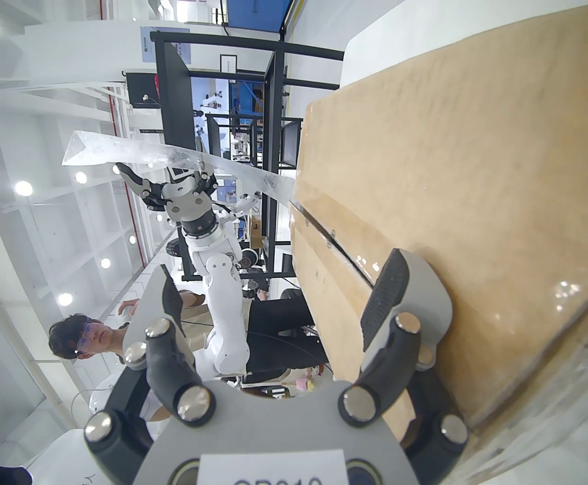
- 3D dist pixel <158, 318> to pixel <315, 283>: 7 inches
- 3D dist pixel <382, 288> to pixel <225, 222>: 15 inches
- 3D dist pixel <360, 301> to pixel <220, 324>: 16 inches
